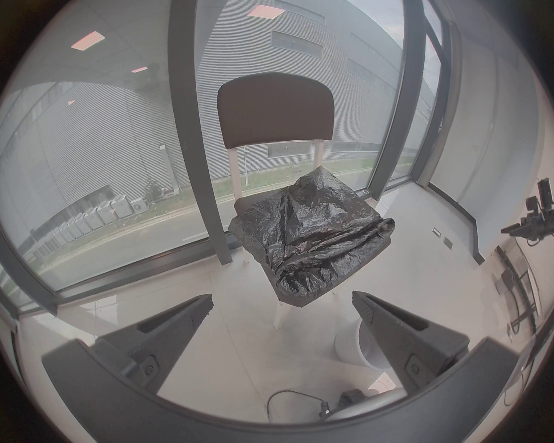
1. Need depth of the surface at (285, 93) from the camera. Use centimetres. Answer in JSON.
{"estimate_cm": 34.0}
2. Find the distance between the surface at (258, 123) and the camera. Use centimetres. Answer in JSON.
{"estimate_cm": 36.5}
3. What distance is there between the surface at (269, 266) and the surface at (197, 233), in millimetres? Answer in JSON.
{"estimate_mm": 643}
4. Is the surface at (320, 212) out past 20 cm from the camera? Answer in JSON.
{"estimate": true}
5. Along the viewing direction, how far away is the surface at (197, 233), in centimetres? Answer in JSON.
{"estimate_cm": 76.6}
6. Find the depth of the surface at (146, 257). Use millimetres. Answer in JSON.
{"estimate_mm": 668}
